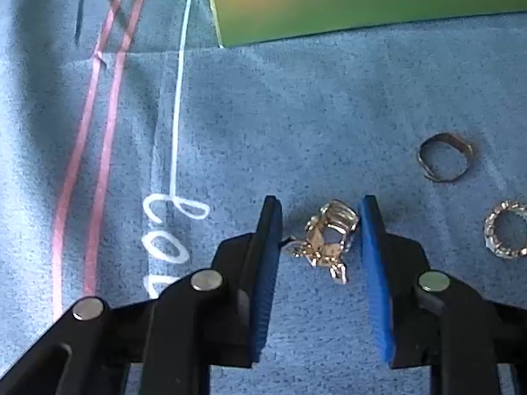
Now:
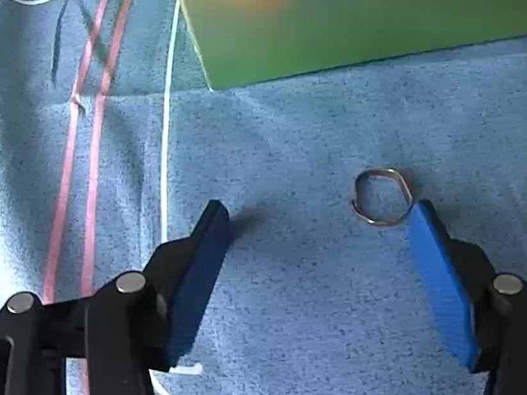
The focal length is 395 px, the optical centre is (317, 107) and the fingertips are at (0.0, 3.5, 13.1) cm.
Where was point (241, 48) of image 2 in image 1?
[252, 10]
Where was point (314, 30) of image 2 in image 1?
out of view
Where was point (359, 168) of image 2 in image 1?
[347, 107]
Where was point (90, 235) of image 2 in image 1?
[105, 165]
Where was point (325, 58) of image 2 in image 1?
[321, 23]
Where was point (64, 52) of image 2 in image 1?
[86, 20]
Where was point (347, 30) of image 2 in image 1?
[342, 0]
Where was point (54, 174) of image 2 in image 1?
[74, 116]
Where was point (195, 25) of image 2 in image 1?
out of view
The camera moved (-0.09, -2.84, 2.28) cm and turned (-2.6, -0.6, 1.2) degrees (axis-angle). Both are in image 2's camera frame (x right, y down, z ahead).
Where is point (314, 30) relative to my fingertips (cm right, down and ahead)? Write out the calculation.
In image 1: out of view, so can't triangulate
Depth ≈ 13.9 cm
Right of the camera = (x - centre x) · depth / focal length = (314 - 317) · 13.9 / 395 = -0.1 cm
Down from the camera = (y - centre y) · depth / focal length = (30 - 107) · 13.9 / 395 = -2.7 cm
Offset = (right, down, depth) - fingertips = (-0.1, -2.7, 13.9) - (0.0, 3.5, 13.1) = (-0.1, -6.2, 0.8) cm
Between the fingers? no
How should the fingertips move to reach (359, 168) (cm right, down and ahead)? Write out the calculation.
In image 1: (347, 107)
Lens distortion: small
With the camera's turn undone = (347, 107) rotated by (2.6, 0.6, -1.2) degrees = (351, 88)
Parallax in y = 88 - 168 = -80 px
Pixels from centre = 88 - 107 = -19 px
Depth = (focal length · move down - pixels from centre · move ahead) / parallax = (395 · (-2.84) - (-19) · 2.28) / (-80) = (-1121.8 - (-43.32)) / (-80) = -1078.48 / (-80) = 13.5 cm
Right of the camera = (x - centre x) · depth / focal length = (359 - 317) · 13.5 / 395 = 1.4 cm
Down from the camera = (y - centre y) · depth / focal length = (168 - 107) · 13.5 / 395 = 2.1 cm
Offset = (right, down, depth) - fingertips = (1.4, 2.1, 13.5) - (0.0, 3.5, 13.1) = (1.4, -1.4, 0.4) cm
Between the fingers? maybe
